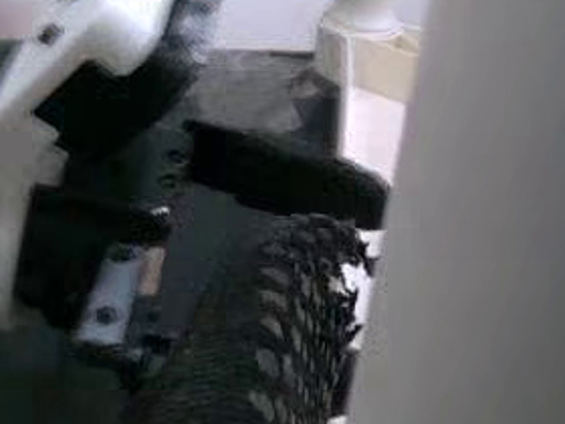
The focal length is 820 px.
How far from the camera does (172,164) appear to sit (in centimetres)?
21.2

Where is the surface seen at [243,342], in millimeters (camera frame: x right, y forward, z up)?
(-3, 71, -11)

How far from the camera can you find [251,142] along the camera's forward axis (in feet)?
0.800

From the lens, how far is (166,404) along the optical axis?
6.7cm

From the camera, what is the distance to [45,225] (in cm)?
20.4

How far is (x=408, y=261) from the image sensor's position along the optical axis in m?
0.061

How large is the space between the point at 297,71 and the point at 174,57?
41.6 centimetres

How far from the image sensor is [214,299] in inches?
3.10

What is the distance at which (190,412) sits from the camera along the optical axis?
67 millimetres

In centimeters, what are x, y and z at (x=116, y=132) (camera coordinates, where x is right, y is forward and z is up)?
(-3.7, 19.5, 1.8)

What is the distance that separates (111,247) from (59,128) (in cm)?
3.1

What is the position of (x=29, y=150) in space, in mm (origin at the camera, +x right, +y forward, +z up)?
(-57, 198, 14)

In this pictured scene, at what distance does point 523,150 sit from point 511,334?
0.043 ft

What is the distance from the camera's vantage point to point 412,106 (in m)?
0.061

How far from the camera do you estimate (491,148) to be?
0.175ft
